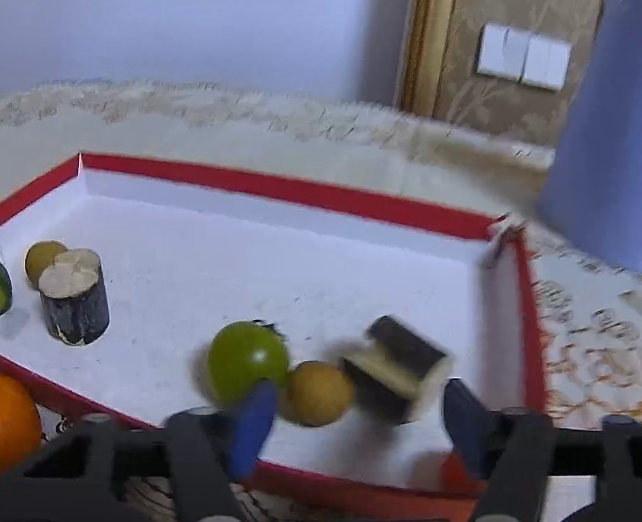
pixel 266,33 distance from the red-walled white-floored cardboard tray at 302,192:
0.692 m
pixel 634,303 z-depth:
0.275 m
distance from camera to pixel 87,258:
0.210 m
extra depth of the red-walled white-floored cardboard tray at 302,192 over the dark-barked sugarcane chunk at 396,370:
0.124 m
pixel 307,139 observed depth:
0.475 m
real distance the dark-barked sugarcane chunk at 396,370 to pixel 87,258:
0.153 m
